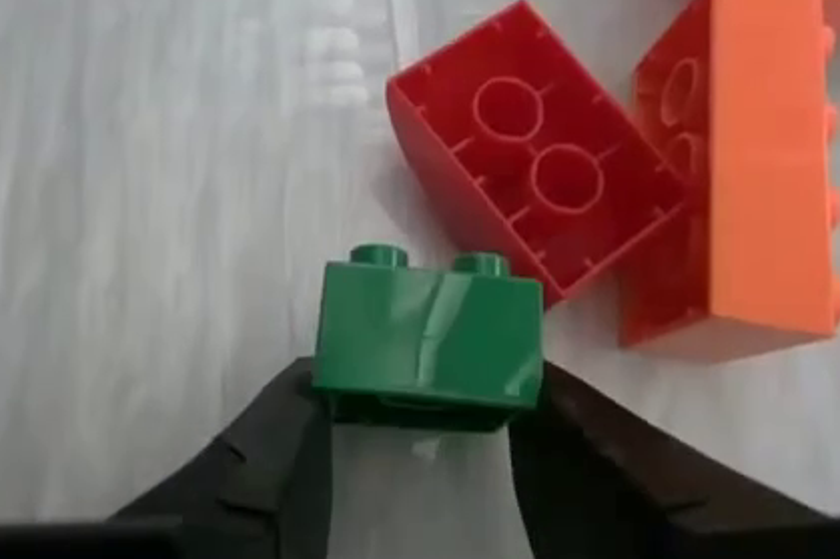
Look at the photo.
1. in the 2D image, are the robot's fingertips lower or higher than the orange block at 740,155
lower
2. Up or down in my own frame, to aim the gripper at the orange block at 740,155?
up
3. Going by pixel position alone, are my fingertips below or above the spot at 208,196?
below
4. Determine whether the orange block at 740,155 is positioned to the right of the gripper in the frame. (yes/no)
yes
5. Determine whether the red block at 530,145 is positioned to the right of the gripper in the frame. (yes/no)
yes
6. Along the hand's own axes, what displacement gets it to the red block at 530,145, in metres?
right 0.020; up 0.037; forward 0.020
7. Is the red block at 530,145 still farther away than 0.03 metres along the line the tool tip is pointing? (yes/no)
no
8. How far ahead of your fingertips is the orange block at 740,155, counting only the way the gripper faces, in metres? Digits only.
0.010
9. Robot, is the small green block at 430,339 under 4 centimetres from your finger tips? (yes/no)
yes
